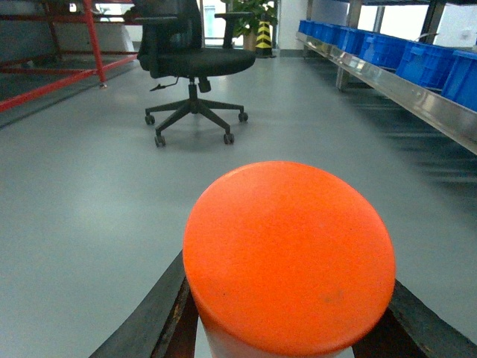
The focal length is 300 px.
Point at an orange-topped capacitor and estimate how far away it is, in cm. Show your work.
Location: (289, 253)
Edges: (183, 259), (395, 259)
Span in pixels = 395 - 183 = 212 px
Physical span ≈ 4.5 cm
Depth = focal length · physical span / span in pixels = 300 · 4.5 / 212 = 6.4 cm
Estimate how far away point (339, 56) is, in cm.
213.8
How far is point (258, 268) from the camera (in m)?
0.06
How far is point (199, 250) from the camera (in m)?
0.06
